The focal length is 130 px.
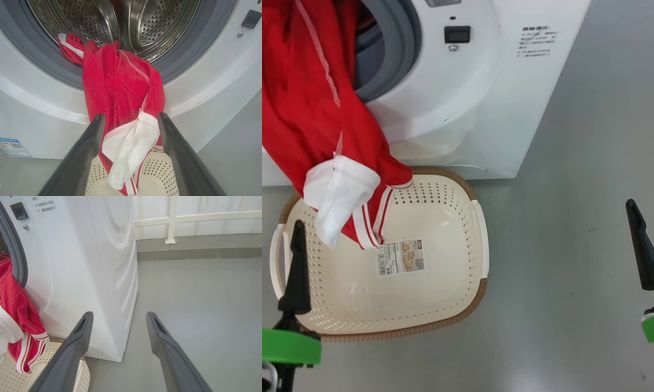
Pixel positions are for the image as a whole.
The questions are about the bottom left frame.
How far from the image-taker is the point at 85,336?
79 millimetres

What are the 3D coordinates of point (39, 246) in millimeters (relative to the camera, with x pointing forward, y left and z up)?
(214, 154, 80)

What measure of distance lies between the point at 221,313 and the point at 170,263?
501mm

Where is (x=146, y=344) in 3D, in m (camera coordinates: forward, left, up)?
(0.510, -0.058, -0.193)

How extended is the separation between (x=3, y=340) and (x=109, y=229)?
34.0 cm

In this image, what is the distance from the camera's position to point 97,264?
0.23 m

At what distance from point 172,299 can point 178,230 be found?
74.0 cm

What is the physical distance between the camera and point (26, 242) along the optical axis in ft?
0.71

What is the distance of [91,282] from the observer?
225 millimetres

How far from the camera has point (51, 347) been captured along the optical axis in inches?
15.78

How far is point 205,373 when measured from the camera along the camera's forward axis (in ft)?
1.36

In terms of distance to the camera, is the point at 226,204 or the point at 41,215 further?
the point at 226,204

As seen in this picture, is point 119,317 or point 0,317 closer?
point 0,317

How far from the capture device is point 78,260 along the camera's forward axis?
0.20m

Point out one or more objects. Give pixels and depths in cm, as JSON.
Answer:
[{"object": "white railing", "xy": [173, 220], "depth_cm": 99.5}]

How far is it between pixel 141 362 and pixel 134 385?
3.06 inches

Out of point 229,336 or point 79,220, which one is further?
point 229,336

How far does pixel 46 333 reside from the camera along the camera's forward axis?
30.7 centimetres
